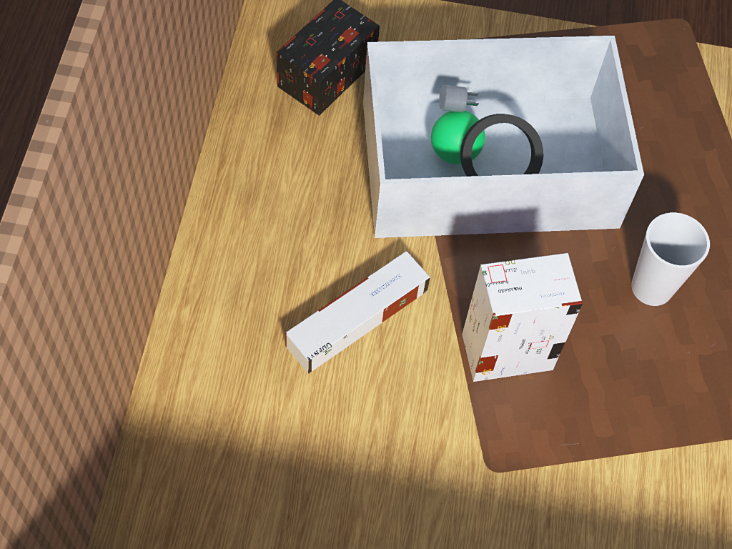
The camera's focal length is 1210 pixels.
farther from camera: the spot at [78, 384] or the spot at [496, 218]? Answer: the spot at [496, 218]
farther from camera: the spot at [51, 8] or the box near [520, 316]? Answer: the spot at [51, 8]
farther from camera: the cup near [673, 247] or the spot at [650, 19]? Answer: the spot at [650, 19]
